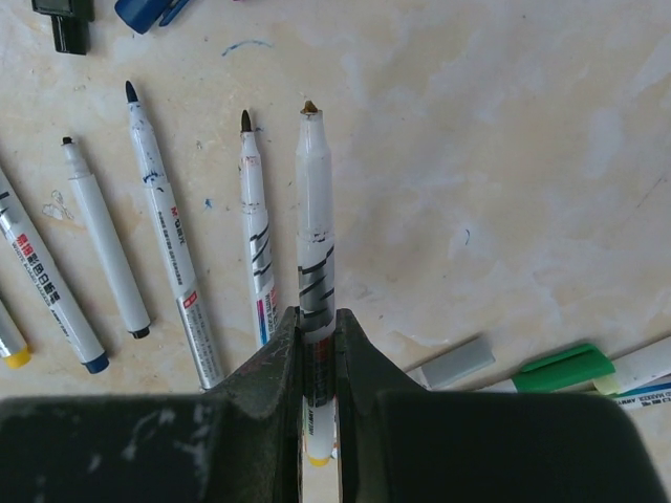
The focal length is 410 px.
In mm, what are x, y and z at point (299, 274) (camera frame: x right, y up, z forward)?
(-9, -5, 108)

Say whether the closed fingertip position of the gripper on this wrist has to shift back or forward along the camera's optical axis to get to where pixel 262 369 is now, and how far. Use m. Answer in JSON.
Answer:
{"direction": "back", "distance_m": 0.062}

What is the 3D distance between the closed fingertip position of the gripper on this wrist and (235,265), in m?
0.05

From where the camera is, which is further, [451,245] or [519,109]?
[451,245]

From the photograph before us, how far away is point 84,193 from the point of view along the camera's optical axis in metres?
0.15

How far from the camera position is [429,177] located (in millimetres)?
156

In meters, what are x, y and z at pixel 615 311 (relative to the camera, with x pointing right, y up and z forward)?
(0.122, -0.025, 0.177)

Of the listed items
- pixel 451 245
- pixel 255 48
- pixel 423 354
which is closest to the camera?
pixel 255 48

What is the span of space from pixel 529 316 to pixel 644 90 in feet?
0.31

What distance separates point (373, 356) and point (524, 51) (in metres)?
0.12

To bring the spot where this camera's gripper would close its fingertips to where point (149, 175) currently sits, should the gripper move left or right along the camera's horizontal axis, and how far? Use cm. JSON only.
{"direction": "left", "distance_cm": 6.4}

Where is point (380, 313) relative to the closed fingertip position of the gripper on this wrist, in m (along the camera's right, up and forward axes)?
(0.023, -0.006, 0.030)

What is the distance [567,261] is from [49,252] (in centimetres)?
21.6

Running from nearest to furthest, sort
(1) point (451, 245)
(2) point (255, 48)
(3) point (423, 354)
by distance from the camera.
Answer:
1. (2) point (255, 48)
2. (1) point (451, 245)
3. (3) point (423, 354)

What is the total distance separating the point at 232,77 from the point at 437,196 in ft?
0.28

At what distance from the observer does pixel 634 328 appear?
0.18 metres

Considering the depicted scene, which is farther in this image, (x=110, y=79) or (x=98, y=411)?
(x=110, y=79)

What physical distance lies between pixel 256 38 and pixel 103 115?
0.06m

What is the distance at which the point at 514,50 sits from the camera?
0.452ft

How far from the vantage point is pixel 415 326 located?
182 millimetres

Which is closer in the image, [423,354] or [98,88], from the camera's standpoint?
[98,88]

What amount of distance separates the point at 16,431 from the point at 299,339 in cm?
8.1

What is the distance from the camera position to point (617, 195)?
0.16m

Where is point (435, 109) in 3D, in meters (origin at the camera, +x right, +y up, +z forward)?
(0.036, 0.052, 0.146)

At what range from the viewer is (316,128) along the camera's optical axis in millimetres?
89

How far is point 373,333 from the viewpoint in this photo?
18.4 centimetres

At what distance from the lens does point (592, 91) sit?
0.467ft
